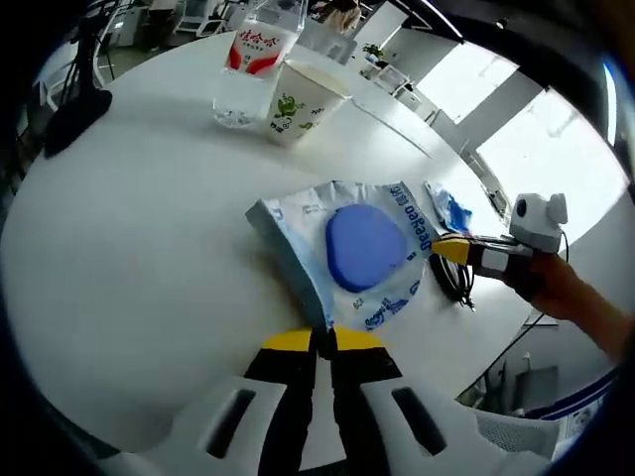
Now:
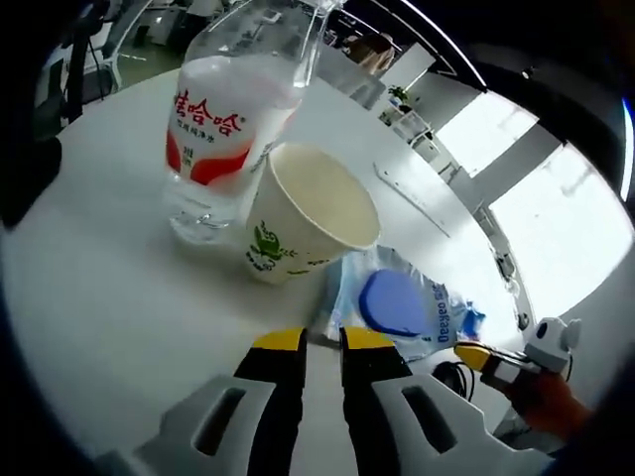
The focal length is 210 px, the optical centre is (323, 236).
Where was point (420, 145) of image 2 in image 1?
[401, 96]
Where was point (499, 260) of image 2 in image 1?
[490, 195]
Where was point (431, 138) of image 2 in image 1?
[411, 89]
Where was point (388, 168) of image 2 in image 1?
[365, 102]
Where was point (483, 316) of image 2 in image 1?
[470, 213]
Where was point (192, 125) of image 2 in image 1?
[252, 44]
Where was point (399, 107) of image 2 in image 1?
[375, 63]
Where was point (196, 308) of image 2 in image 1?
[239, 155]
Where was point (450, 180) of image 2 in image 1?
[433, 123]
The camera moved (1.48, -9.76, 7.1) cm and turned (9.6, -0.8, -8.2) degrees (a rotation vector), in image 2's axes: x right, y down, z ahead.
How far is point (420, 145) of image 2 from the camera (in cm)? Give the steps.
Same point in image 1: (401, 96)
Lens distortion: too large to triangulate
Depth by eye ≈ 283.1 cm
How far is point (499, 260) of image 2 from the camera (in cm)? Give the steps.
Same point in image 1: (490, 195)
Lens distortion: too large to triangulate
Depth by eye ≈ 117.8 cm
